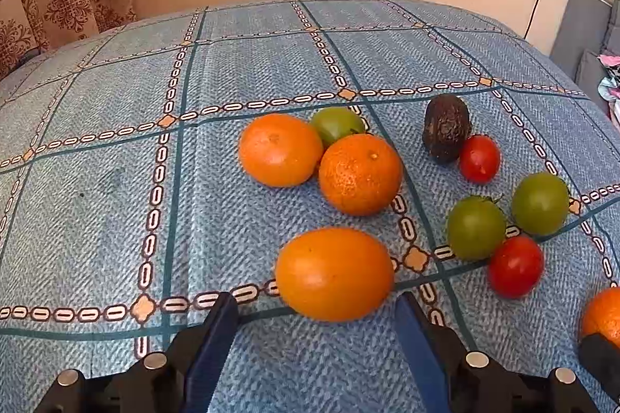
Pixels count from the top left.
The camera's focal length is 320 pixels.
Hauling the smooth orange at column 333, row 273 over to the dark avocado at column 445, row 127, which side of the smooth orange at column 333, row 273 is the leading side, right or left?
=> right
Splitting the image down the middle and listing items per half, on which half's list, left or right, does the dark avocado at column 445, row 127 not appear?
=> left
If the two were slid sideways, each keeping its distance from the camera, until they overlapped in the picture, which of the smooth orange at column 333, row 273 or the dark avocado at column 445, row 127 would be partly hidden?
=> the dark avocado
After rotating the image 180 degrees, would the dark avocado at column 445, row 127 be shown higher than the smooth orange at column 333, row 273?
=> no
